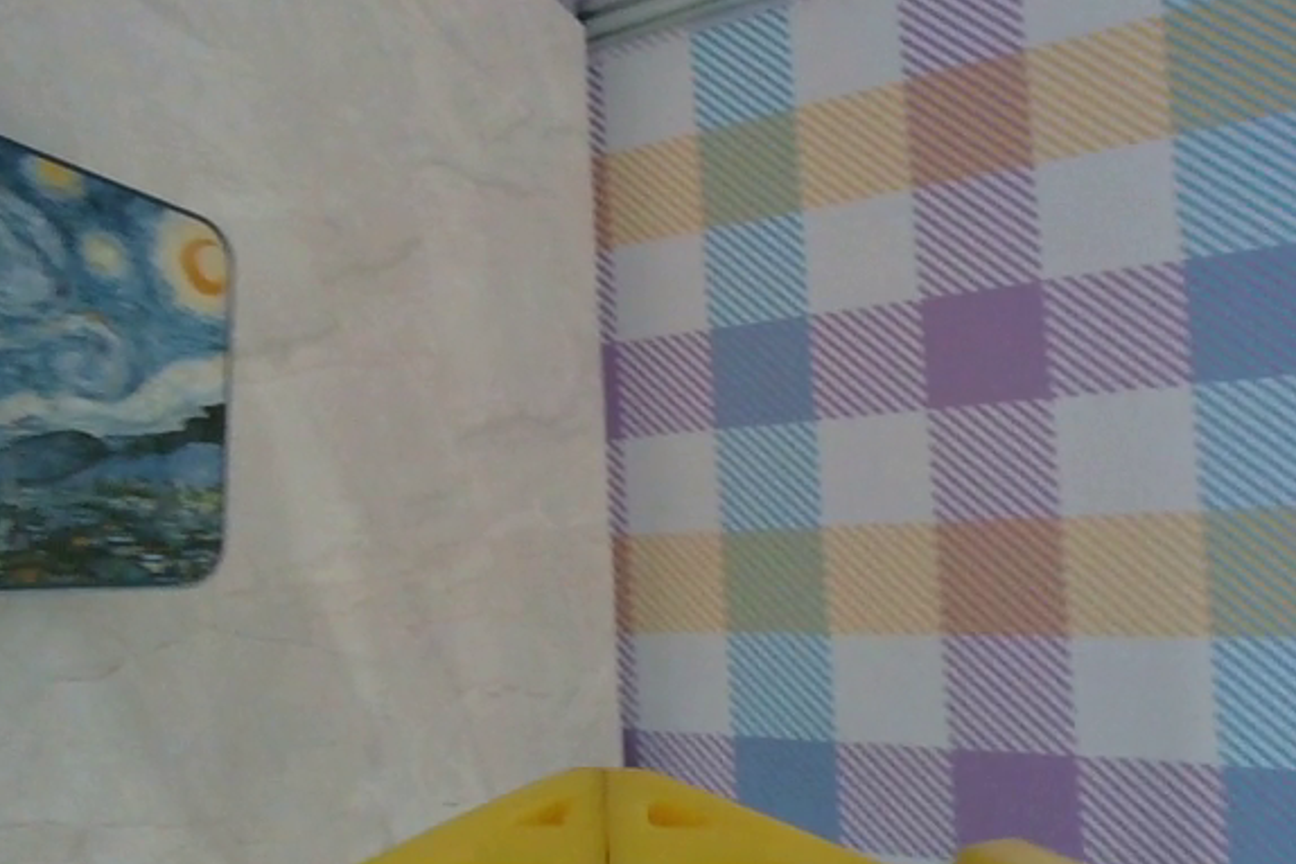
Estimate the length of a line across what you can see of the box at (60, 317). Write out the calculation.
Physical size ≈ 12.6 cm
Opposite edges: (60, 163), (60, 587)
Apparent size = 587 − 163 = 424 px
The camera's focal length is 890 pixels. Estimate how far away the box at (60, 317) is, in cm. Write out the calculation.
Distance = focal length × physical size / apparent size = 890 × 12.6 / 424 = 26.4 cm
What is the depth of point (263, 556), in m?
0.417
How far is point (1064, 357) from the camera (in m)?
0.650
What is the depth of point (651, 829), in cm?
7.6
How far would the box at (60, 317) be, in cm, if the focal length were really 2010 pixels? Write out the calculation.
Distance = focal length × physical size / apparent size = 2010 × 12.6 / 424 = 59.7 cm
